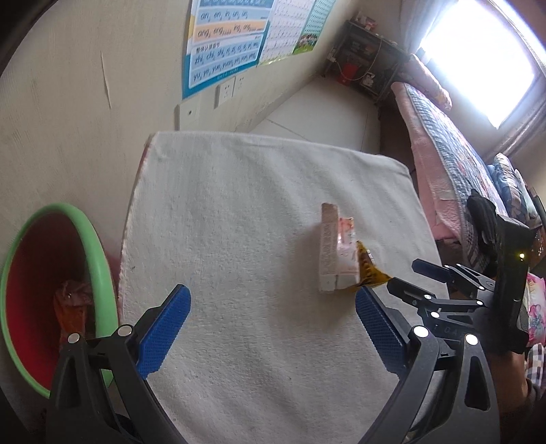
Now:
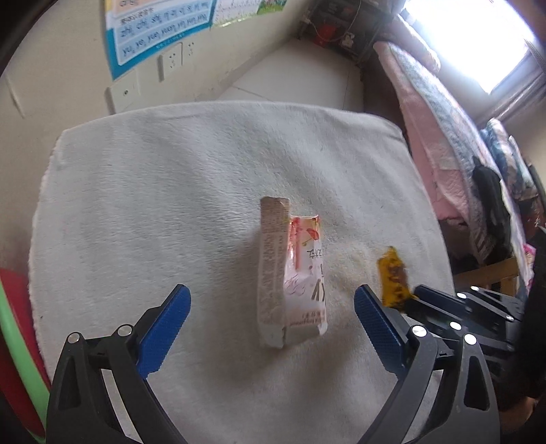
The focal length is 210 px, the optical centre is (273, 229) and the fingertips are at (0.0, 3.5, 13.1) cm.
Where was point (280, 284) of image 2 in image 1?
[334, 249]
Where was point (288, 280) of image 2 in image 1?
[339, 247]
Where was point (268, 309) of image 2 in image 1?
[326, 265]
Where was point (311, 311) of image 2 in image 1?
[351, 266]
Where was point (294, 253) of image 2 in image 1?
[341, 236]
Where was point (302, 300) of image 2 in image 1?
[347, 259]
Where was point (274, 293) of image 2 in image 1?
[331, 255]
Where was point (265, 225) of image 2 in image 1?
[324, 219]
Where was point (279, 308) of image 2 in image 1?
[334, 263]
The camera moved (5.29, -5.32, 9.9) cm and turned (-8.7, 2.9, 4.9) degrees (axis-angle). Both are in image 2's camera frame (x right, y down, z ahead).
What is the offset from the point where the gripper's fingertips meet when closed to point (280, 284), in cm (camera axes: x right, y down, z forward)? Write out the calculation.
Same point in image 1: (334, 249)
Lens distortion: small
Corrected for the turn = (334, 249) rotated by (8.7, -2.9, -4.9) degrees = (323, 212)
Disparity in y = 212 - 284 = -72 px
Pixels from centre = 212 - 229 = -17 px
Depth = (focal length * move down - pixels from centre * move ahead) / disparity = (210 * (-5.32) - (-17) * 9.9) / (-72) = (-1117.2 - (-168.3)) / (-72) = -948.9 / (-72) = 13.2 cm
Right of the camera = (x - centre x) * depth / focal length = (280 - 273) * 13.2 / 210 = 0.4 cm
Down from the camera = (y - centre y) * depth / focal length = (284 - 229) * 13.2 / 210 = 3.5 cm
Offset = (right, down, depth) - fingertips = (0.4, 3.5, 13.2) - (0.0, 3.5, 13.1) = (0.4, 0.0, 0.1) cm
Would closing now pinch that exact spot? yes
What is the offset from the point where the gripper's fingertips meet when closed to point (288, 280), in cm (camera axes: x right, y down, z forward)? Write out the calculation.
Same point in image 1: (339, 247)
Lens distortion: small
Corrected for the turn = (339, 247) rotated by (8.7, -2.9, -4.9) degrees = (327, 210)
Disparity in y = 210 - 280 = -70 px
Pixels from centre = 210 - 229 = -19 px
Depth = (focal length * move down - pixels from centre * move ahead) / disparity = (210 * (-5.32) - (-19) * 9.9) / (-70) = (-1117.2 - (-188.1)) / (-70) = -929.1 / (-70) = 13.3 cm
Right of the camera = (x - centre x) * depth / focal length = (288 - 273) * 13.3 / 210 = 0.9 cm
Down from the camera = (y - centre y) * depth / focal length = (280 - 229) * 13.3 / 210 = 3.2 cm
Offset = (right, down, depth) - fingertips = (0.9, 3.2, 13.3) - (0.0, 3.5, 13.1) = (0.9, -0.3, 0.2) cm
Would closing now pinch that exact spot? yes
